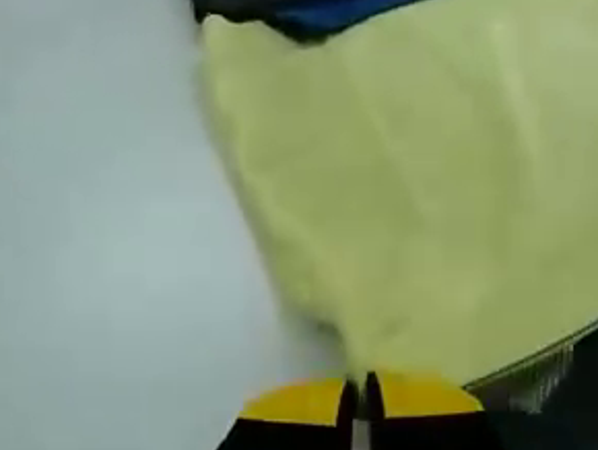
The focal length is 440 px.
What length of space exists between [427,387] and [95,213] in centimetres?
16.6

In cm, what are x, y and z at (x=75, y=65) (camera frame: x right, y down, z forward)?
(-13.3, -8.8, 21.9)

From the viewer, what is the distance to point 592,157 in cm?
21.6

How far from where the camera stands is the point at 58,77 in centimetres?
21.6

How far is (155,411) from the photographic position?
17.0 cm

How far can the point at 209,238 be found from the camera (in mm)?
194

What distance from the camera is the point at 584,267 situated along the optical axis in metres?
0.182

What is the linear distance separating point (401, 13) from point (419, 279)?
0.161m

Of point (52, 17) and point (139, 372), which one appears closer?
point (139, 372)

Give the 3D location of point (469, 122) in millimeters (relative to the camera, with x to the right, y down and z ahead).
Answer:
(91, -54, 218)

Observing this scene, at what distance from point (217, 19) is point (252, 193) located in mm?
107

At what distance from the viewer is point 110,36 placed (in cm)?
22.5

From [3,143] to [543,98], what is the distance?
318 mm

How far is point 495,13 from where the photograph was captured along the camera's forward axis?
245 millimetres

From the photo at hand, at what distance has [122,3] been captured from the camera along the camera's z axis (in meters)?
0.234

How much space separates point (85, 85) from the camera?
8.46 inches

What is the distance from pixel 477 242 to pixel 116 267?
0.555 feet

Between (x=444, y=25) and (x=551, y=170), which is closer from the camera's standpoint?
(x=551, y=170)

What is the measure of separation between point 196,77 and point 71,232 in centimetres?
10.3

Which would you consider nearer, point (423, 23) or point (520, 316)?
point (520, 316)

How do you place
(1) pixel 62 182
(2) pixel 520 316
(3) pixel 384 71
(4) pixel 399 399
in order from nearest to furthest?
(4) pixel 399 399 → (2) pixel 520 316 → (1) pixel 62 182 → (3) pixel 384 71

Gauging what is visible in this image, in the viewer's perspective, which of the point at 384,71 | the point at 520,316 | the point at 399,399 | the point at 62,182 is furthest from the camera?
the point at 384,71

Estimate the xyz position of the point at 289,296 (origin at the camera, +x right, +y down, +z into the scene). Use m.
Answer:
(-0.004, 0.031, 0.188)
